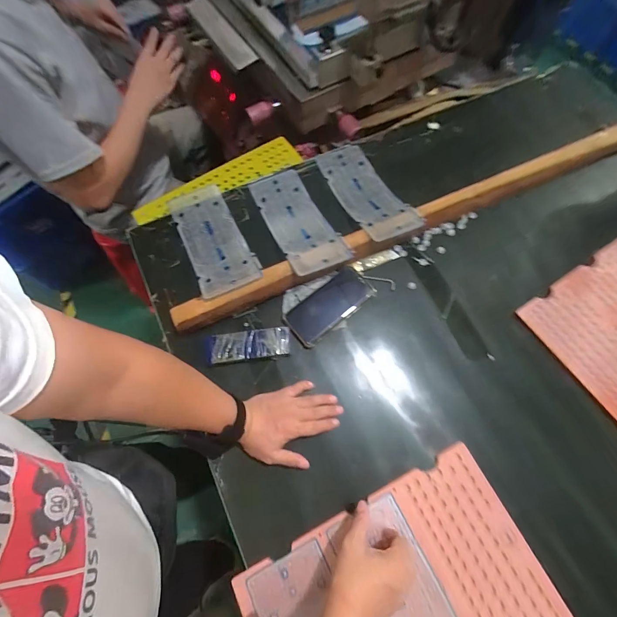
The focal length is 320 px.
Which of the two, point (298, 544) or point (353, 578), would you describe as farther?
point (298, 544)

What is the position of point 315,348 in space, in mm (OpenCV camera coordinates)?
(12, 69, 539)

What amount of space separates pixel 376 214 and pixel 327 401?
0.359 metres

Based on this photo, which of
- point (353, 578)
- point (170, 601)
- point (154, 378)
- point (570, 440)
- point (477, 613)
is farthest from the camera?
point (170, 601)

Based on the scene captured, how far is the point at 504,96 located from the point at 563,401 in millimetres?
650

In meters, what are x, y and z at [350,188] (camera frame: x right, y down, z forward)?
(0.088, -0.249, 0.654)

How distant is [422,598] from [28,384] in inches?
20.32

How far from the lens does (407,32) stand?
0.637 metres

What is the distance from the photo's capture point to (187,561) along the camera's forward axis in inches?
38.83

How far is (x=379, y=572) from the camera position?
363 mm

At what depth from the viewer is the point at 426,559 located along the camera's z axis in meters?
0.430

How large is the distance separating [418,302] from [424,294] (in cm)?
2.0

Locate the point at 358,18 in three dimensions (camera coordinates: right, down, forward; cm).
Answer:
(10.3, -59.9, 65.1)

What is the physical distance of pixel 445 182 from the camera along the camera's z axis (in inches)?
32.01

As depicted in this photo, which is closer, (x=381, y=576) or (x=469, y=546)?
(x=381, y=576)

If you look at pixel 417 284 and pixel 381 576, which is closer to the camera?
pixel 381 576

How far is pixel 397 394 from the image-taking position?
0.523 metres

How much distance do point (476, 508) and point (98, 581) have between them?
1.492 ft

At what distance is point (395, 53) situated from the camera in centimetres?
65.7

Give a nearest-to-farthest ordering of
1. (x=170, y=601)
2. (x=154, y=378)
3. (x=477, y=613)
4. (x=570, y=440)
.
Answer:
(x=154, y=378)
(x=477, y=613)
(x=570, y=440)
(x=170, y=601)

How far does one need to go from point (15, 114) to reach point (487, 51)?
109.1cm

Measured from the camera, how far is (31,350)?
21.4cm

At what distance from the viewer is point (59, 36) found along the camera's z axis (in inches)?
22.58
